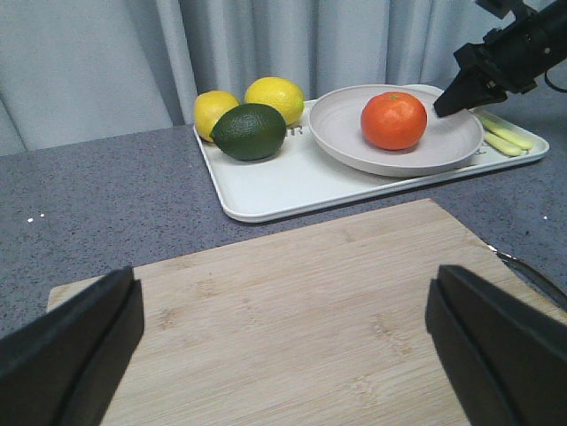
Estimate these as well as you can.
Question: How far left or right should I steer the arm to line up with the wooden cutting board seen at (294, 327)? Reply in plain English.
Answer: Roughly 0.9 centimeters to the right for the wooden cutting board.

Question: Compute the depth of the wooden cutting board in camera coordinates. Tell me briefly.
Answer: About 28.2 centimeters.

